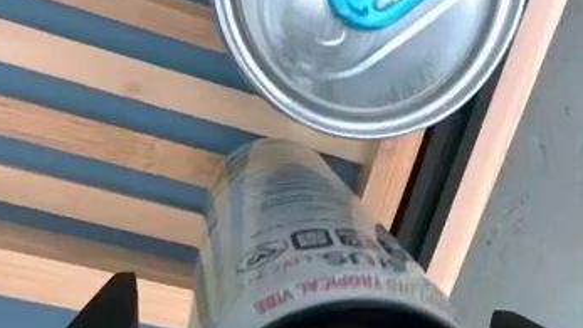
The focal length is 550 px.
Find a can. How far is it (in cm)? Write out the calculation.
Location: (368, 21)
Endpoints: (224, 38), (511, 38)
Size in pixels = 511 - 224 = 287 px
True size ≈ 4.7 cm
Depth = focal length * true size / size in pixels = 550 * 4.7 / 287 = 9.0 cm
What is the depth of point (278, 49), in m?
0.083
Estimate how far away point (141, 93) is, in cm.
20.2
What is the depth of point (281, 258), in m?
0.091
